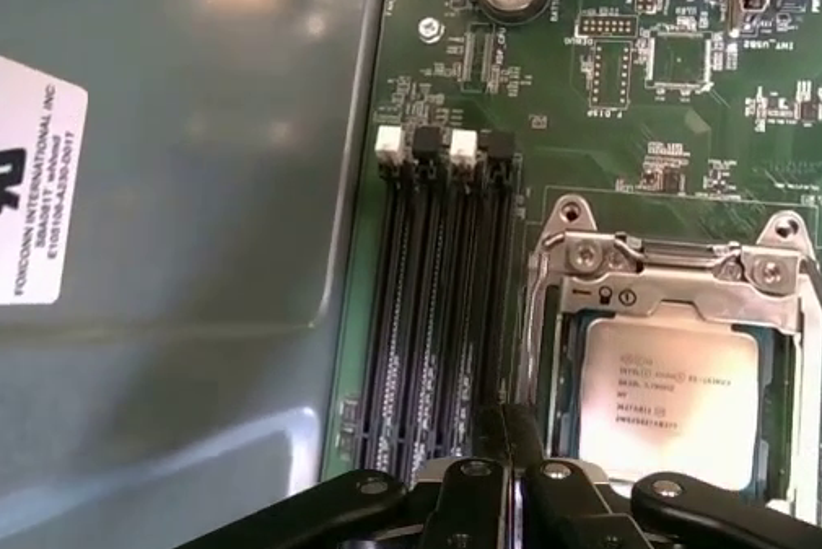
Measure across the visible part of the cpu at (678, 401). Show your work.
Real size ≈ 4.3 cm
Opposite edges: (580, 393), (757, 409)
Size in the image = √((757 - 580)² + (409 - 393)²) = 178 px
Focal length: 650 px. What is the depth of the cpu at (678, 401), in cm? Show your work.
Depth = focal length × real size / size in the image = 650 × 4.3 / 178 = 15.7 cm
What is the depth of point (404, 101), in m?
0.191
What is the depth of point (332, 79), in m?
0.174
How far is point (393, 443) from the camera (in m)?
0.177
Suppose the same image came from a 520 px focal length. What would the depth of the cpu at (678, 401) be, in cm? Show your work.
Depth = focal length × real size / size in the image = 520 × 4.3 / 178 = 12.6 cm
